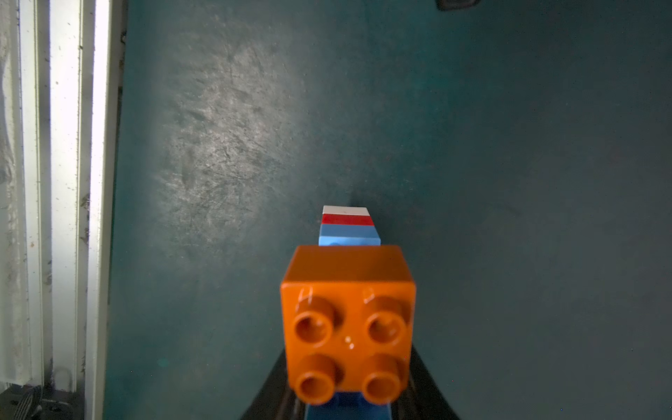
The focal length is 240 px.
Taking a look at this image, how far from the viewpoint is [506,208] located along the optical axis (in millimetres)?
228

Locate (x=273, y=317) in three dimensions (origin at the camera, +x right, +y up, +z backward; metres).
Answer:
(-0.066, -0.105, -0.241)

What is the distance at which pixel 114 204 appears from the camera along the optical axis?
0.681 feet

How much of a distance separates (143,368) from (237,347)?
0.10 m

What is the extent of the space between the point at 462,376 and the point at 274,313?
0.738 feet

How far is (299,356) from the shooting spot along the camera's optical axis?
0.06 metres

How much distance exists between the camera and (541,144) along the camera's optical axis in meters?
0.22

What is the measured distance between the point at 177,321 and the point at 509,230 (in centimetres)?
34.2

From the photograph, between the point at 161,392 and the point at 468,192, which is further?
the point at 161,392

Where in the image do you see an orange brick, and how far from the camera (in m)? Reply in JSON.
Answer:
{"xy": [347, 320], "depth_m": 0.059}

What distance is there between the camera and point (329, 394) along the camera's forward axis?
57mm

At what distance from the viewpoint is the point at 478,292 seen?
0.811ft

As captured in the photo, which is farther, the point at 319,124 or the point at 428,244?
the point at 428,244

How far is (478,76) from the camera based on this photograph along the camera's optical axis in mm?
200

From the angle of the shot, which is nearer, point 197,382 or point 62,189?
point 62,189

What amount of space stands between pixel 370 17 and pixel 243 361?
325 millimetres

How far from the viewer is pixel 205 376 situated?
9.93 inches

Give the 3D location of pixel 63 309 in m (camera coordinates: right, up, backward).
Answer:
(-0.263, -0.092, -0.226)
